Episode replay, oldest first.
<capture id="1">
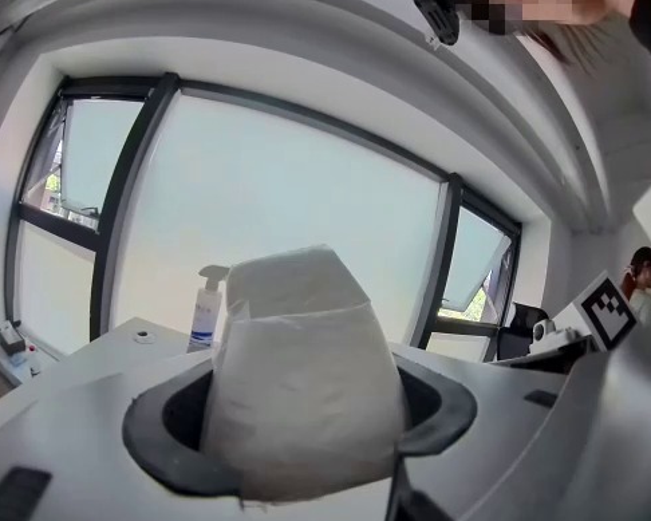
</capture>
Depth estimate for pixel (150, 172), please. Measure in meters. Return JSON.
{"answer_m": 0.694}

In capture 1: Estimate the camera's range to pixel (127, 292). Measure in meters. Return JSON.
{"answer_m": 0.707}

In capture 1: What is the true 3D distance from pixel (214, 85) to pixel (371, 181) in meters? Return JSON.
{"answer_m": 0.919}

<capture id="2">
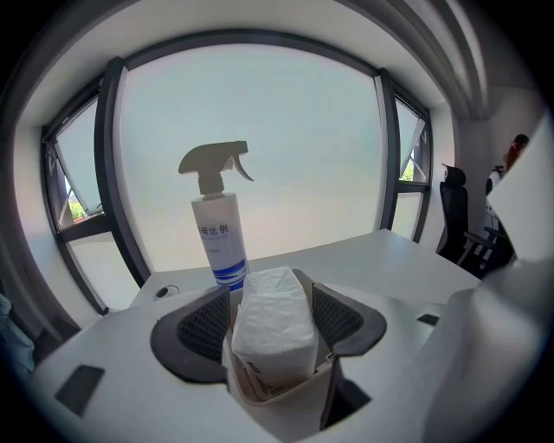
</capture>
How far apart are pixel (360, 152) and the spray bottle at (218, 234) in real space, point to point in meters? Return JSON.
{"answer_m": 0.897}

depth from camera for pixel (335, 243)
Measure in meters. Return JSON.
{"answer_m": 0.360}

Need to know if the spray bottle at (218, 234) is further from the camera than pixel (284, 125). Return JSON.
{"answer": false}

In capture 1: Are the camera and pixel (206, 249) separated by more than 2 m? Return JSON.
{"answer": false}

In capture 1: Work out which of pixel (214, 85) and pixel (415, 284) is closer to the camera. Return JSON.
{"answer": "pixel (214, 85)"}

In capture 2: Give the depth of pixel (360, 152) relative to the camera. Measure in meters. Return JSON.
{"answer_m": 0.666}

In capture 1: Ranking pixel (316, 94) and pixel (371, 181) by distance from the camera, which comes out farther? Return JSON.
{"answer": "pixel (371, 181)"}

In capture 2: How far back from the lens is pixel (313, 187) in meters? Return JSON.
{"answer_m": 0.667}

